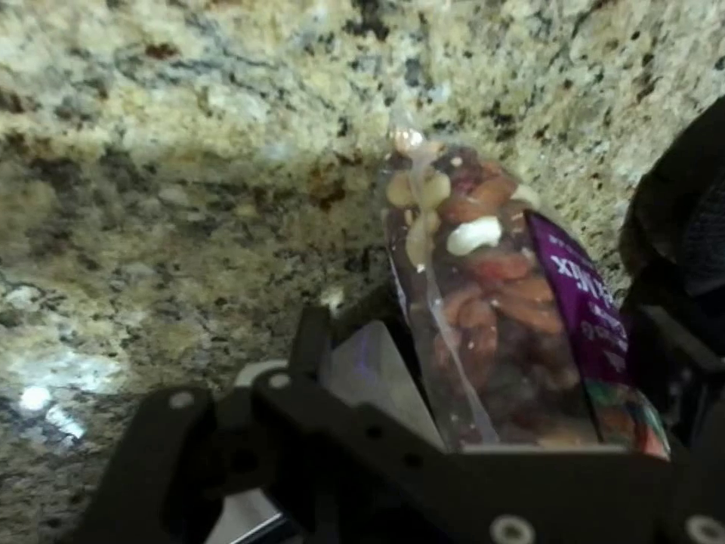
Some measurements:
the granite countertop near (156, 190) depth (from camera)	19.0 centimetres
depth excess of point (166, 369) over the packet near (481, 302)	8.2 centimetres
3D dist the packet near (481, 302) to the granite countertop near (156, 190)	11.4 centimetres
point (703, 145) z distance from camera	25.3 centimetres
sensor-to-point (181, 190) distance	19.3 centimetres
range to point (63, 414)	24.7 centimetres
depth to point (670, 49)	22.7 centimetres
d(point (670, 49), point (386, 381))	18.0 centimetres
